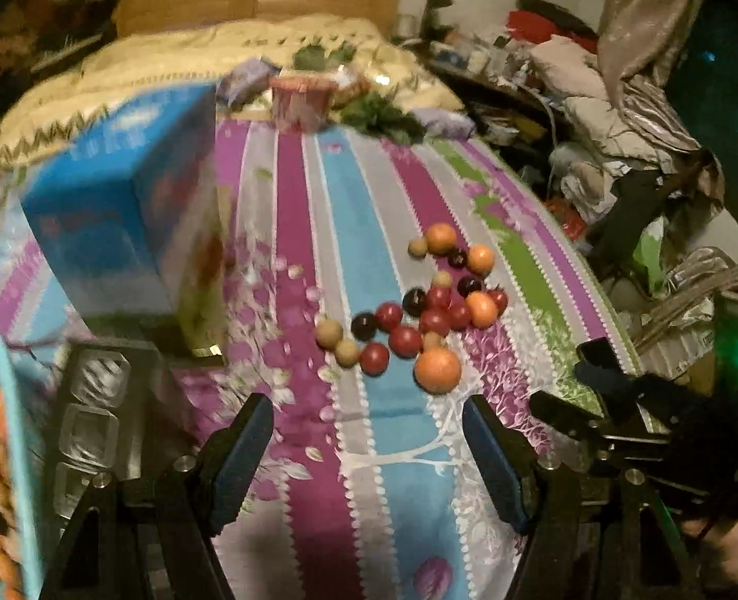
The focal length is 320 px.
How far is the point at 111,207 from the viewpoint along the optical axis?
0.367ft

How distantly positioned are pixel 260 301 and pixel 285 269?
59 millimetres

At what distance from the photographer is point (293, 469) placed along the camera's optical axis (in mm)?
218

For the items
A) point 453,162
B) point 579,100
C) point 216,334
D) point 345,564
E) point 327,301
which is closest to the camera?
point 345,564

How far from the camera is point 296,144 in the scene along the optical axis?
1.689 ft

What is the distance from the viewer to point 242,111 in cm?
54.9

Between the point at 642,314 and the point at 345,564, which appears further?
the point at 642,314

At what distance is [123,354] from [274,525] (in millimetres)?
155

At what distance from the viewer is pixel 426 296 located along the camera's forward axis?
33.2cm

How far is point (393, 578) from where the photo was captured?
16.9cm

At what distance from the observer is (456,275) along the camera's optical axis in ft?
1.27

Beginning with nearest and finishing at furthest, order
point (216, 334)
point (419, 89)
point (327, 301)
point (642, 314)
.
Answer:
point (216, 334), point (327, 301), point (419, 89), point (642, 314)

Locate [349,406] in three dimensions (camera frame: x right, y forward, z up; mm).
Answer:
(-17, 262, -90)

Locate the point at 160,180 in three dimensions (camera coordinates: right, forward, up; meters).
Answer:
(-0.113, 0.139, 0.067)

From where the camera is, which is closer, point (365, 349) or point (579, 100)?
point (365, 349)

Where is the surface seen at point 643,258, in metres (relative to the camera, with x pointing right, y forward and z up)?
(1.089, 0.919, 0.184)

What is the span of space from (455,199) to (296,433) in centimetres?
41.2

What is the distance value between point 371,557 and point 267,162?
521 mm

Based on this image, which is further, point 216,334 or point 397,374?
point 397,374

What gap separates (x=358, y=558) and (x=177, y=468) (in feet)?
0.61

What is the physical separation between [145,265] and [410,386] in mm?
236

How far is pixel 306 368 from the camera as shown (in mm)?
275

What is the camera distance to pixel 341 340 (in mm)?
285
